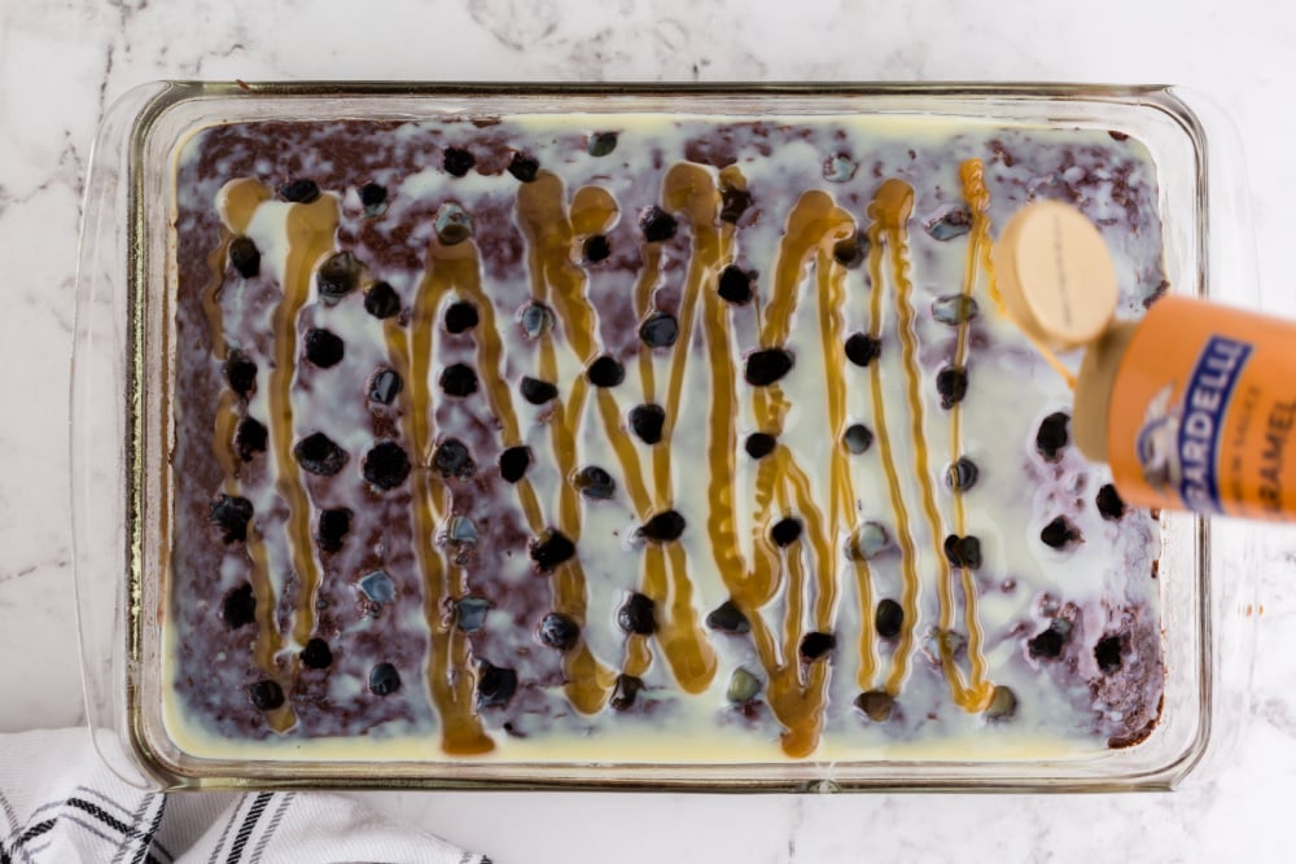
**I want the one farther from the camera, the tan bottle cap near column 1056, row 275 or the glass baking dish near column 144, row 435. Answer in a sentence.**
I'd go with the glass baking dish.

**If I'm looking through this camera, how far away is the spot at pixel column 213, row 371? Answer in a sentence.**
Its depth is about 55.5 cm.

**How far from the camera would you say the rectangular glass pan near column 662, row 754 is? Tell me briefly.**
56.4 cm or so.

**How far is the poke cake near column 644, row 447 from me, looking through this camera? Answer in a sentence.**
Its depth is about 55.3 cm.

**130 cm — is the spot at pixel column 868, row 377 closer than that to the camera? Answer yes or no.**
Yes.

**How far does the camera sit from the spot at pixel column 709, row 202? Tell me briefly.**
Maybe 55.3 cm.

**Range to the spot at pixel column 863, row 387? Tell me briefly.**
Maybe 55.3 cm.

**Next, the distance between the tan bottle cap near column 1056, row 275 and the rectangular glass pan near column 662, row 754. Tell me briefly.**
20.5 cm or so.

